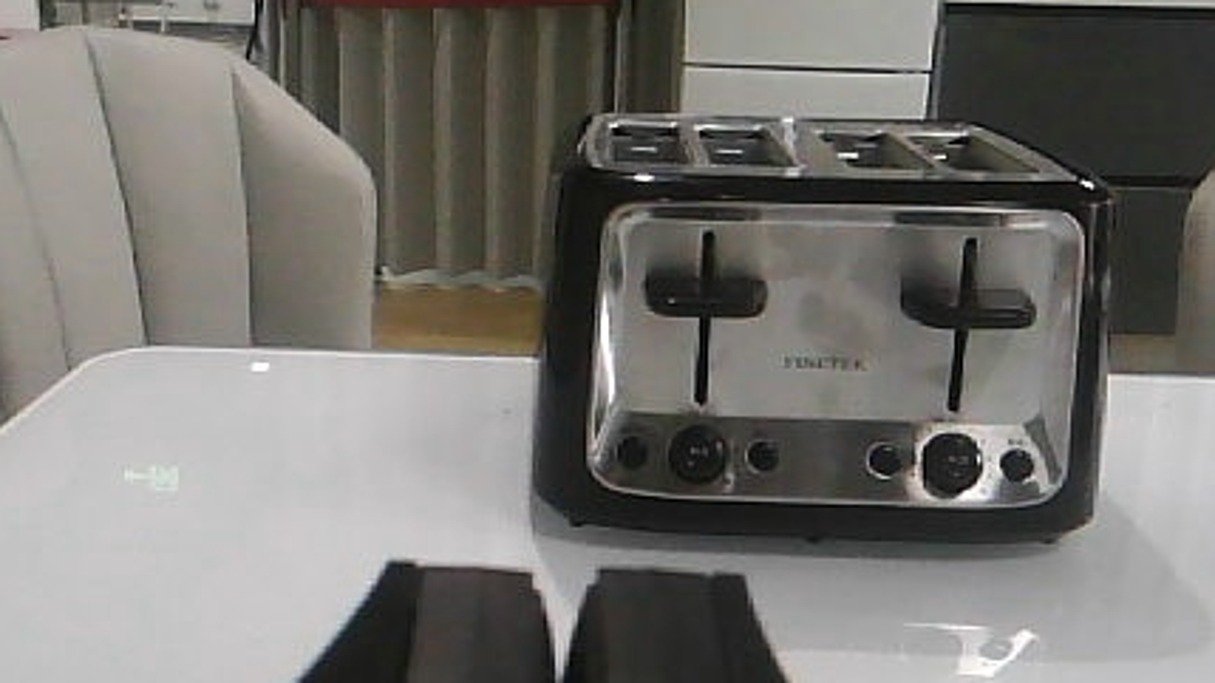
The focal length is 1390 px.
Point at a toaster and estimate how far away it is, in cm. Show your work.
Position in the image: (825, 324)
Edges: (545, 316), (1105, 338)
Size in pixels = √((1105 - 545)² + (338 - 316)²) = 560 px
Real size ≈ 25.2 cm
Depth = focal length · real size / size in pixels = 1390 · 25.2 / 560 = 62.5 cm
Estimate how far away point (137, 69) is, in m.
1.560
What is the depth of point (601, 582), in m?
0.110
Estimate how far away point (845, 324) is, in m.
0.621
